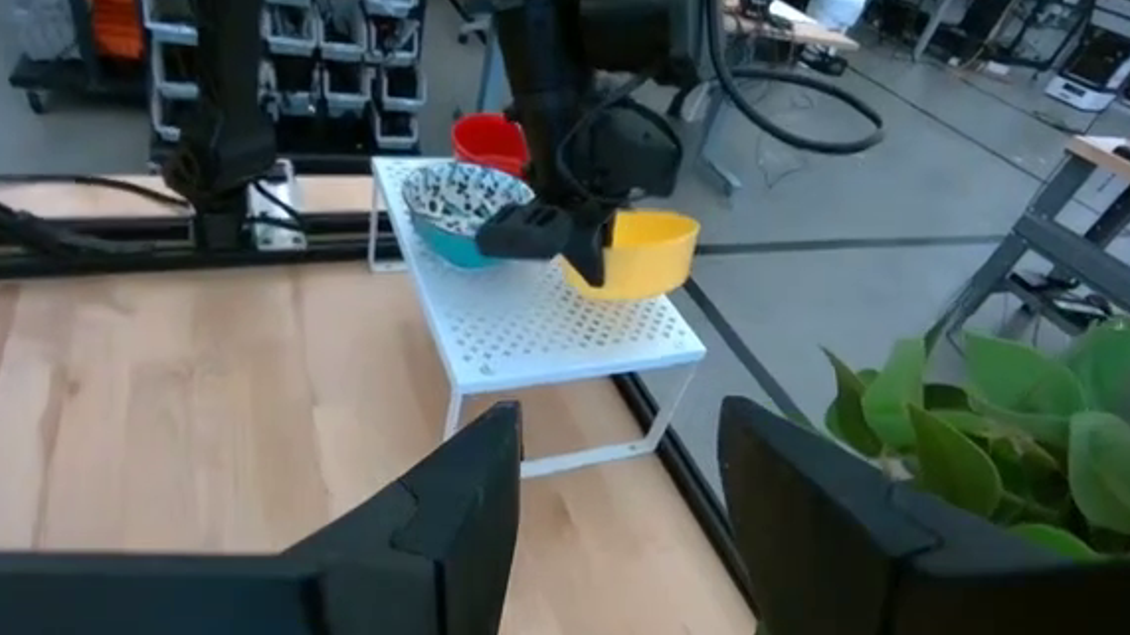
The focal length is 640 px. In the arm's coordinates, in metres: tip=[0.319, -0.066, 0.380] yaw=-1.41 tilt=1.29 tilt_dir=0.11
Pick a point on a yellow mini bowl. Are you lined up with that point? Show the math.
Yellow mini bowl: at (640, 252)
Where the gripper would land if lowered straight down: below the picture
Error right in the picture ≈ 0.085 m
Error up in the picture ≈ 0.339 m
Picture right, in the arm's axes = (cos(yaw), sin(yaw)) = (cos(-1.41), sin(-1.41)) = (0.160, -0.987)
Picture up, in the arm's axes = (-sin(yaw), cos(yaw)) = (0.987, 0.160)
Move = error right · picture right + error up · picture up = 0.085 · (0.160, -0.987) + 0.339 · (0.987, 0.160) = (0.348, -0.030) m
Goal = tip + move = (0.319, -0.066) + (0.348, -0.030) = (0.667, -0.096) m
Length of the move = √(0.348² + (-0.030)²) = 0.349 m
Lined up (within 0.02 m)? 0.349 ≥ 0.02, so no
